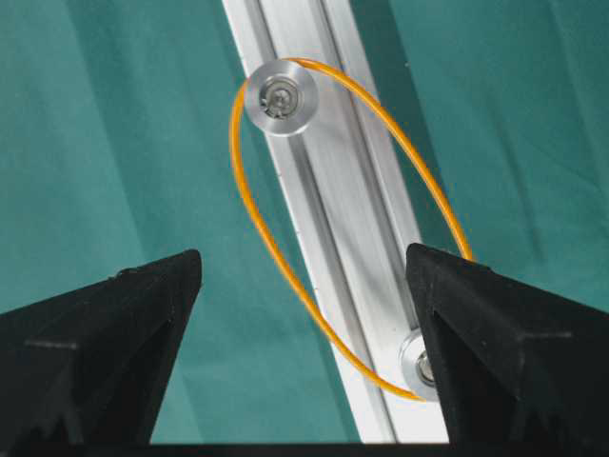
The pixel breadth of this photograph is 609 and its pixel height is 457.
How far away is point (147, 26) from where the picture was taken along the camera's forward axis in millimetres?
329

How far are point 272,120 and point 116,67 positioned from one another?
0.116 metres

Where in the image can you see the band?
(253, 215)

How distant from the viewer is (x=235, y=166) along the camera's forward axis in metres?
0.274

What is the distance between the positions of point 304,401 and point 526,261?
143 mm

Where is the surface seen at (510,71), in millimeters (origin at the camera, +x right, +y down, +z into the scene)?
(109, -86, 321)

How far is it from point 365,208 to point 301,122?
6.2 centimetres

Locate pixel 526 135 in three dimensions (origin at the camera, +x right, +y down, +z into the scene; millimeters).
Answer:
(119, -53, 324)

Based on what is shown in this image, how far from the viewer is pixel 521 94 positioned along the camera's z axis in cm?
32.2

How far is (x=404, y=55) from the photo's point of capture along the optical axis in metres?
0.321

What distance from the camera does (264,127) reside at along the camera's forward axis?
0.877 feet

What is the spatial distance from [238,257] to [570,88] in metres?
0.196

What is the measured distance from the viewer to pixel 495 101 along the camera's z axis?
0.323 meters

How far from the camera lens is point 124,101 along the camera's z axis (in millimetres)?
334

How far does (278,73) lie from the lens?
0.863 feet
